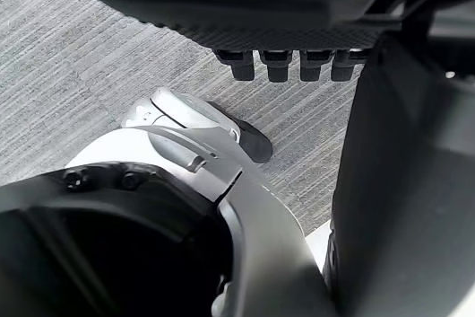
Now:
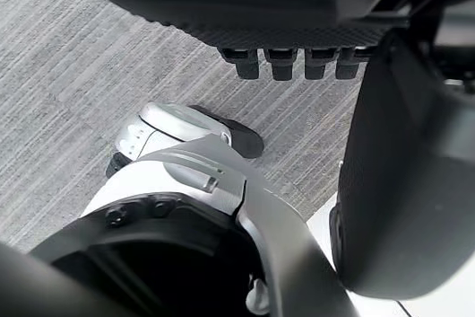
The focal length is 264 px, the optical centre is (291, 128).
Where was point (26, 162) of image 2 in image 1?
[39, 133]
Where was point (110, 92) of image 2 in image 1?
[131, 78]
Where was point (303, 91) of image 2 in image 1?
[320, 102]
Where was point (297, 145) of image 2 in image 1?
[306, 156]
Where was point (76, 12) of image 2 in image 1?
out of view
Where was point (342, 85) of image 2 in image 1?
hidden
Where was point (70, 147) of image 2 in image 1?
[83, 126]
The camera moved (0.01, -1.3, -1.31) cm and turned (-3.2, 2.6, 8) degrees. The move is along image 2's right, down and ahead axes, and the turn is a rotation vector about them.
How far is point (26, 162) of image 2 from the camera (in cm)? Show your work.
In image 1: (39, 133)
Lens distortion: small
Without the rotation = (39, 133) rotated by (3.2, -2.6, -8) degrees = (18, 156)
Disparity in x = 18 - 26 = -8 px, too small to triangulate
Depth ~ 57.1 cm
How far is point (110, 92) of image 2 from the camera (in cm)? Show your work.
In image 1: (131, 78)
Lens distortion: small
Without the rotation = (131, 78) rotated by (3.2, -2.6, -8) degrees = (106, 86)
Disparity in y = 86 - 92 = -6 px, too small to triangulate
Depth ~ 56.9 cm
